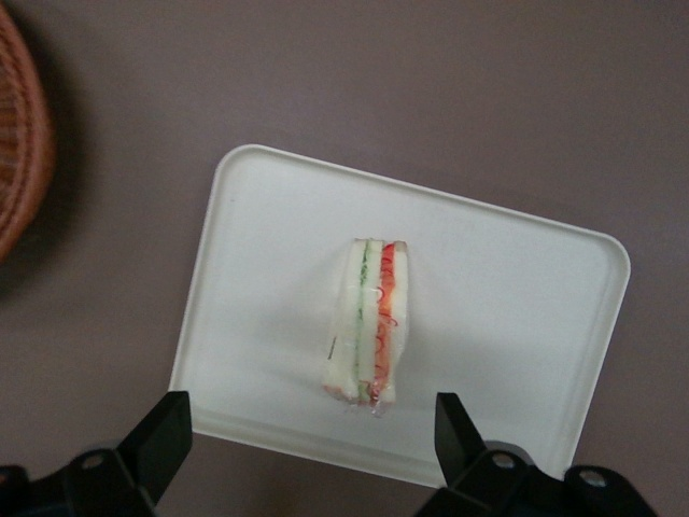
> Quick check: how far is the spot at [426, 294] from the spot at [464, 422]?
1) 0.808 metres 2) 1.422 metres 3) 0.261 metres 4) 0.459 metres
3
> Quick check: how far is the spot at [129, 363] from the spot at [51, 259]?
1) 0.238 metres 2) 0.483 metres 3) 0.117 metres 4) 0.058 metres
3
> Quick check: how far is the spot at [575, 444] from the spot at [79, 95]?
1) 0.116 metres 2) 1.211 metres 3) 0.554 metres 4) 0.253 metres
3
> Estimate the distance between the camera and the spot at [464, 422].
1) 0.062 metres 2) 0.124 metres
2
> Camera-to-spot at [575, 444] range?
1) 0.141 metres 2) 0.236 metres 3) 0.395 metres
3
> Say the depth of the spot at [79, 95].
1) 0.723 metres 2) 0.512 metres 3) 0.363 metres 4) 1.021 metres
3
